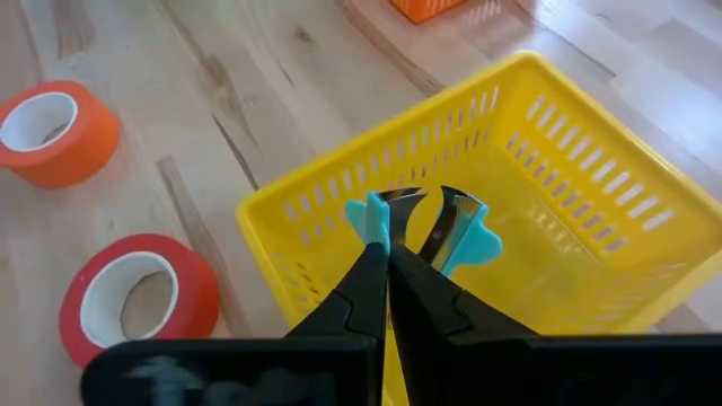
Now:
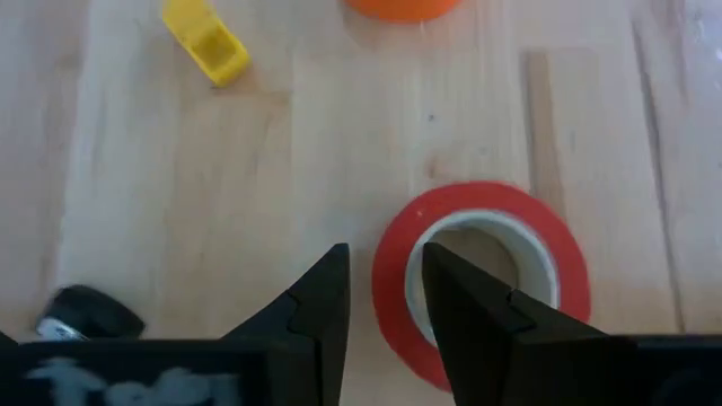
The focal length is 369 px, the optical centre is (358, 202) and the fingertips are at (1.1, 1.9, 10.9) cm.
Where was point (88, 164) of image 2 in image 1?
out of view
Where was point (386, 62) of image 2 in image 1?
[74, 208]
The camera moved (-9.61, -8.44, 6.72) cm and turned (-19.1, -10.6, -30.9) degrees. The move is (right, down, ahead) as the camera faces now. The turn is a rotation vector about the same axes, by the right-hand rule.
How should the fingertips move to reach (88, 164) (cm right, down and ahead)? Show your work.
Same point in image 1: out of view, so can't triangulate
Estimated depth ≈ 14.4 cm
Right of the camera ≈ -10.7 cm
Down from the camera ≈ -1.5 cm
Offset = (right, down, depth) - fingertips = (-10.7, -1.5, 14.4) - (1.1, 1.9, 10.9) = (-11.8, -3.4, 3.5) cm
Would the fingertips close on that exact spot? no
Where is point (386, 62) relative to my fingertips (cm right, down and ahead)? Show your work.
Same point in image 1: (74, 208)
Lens distortion: small
Corrected for the turn = (74, 208) rotated by (19.1, 10.6, 30.9) degrees = (211, -40)
Disparity in x = 211 - 386 = -175 px
Pixels from centre = 211 - 358 = -147 px
Depth = (focal length * move right - pixels from centre * move ahead) / disparity = (369 * (-9.61) - (-147) * 6.72) / (-175) = (-3546.09 - (-987.84)) / (-175) = -2558.25 / (-175) = 14.6 cm
Right of the camera = (x - centre x) * depth / focal length = (386 - 358) * 14.6 / 369 = 1.1 cm
Down from the camera = (y - centre y) * depth / focal length = (62 - 202) * 14.6 / 369 = -5.5 cm
Offset = (right, down, depth) - fingertips = (1.1, -5.5, 14.6) - (1.1, 1.9, 10.9) = (0.0, -7.4, 3.7) cm
Would the fingertips close on that exact spot? no
